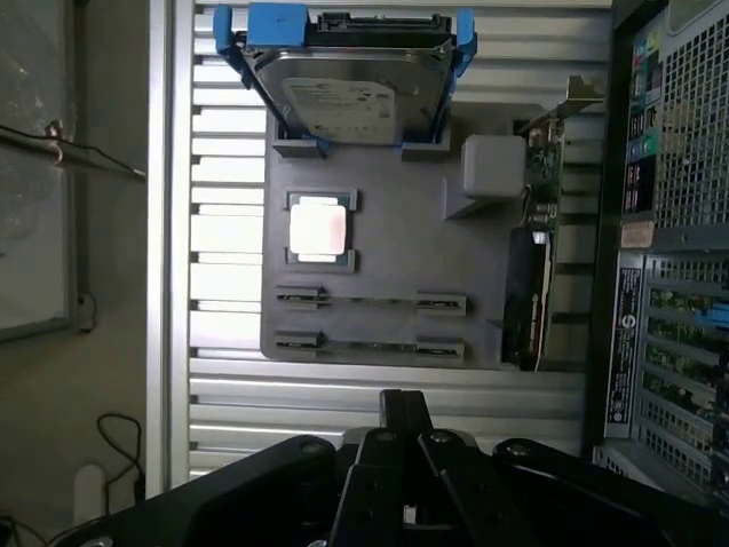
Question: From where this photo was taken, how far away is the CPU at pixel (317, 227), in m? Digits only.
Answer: 0.342

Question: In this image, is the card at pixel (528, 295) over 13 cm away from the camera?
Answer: yes

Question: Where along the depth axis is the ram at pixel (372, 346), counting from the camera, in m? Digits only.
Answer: 0.358

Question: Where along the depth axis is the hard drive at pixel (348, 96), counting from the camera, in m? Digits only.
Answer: 0.252

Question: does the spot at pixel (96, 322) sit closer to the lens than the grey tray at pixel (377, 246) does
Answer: no

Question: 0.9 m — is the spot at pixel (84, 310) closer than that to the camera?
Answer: no

